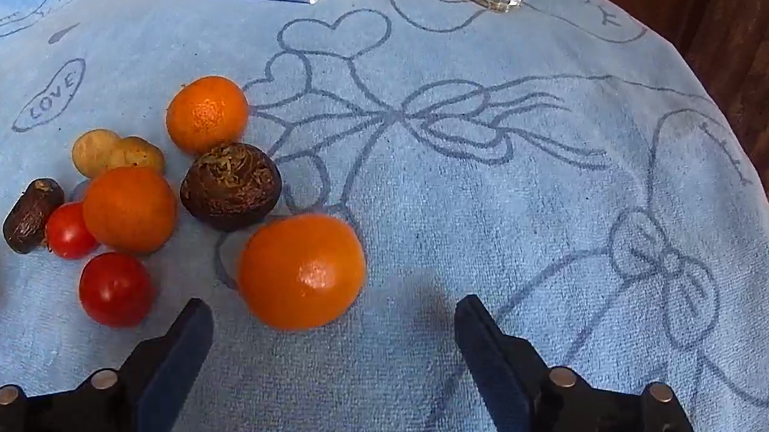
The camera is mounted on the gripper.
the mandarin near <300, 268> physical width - 4.1 cm.
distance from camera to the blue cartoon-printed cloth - 16.8 cm.
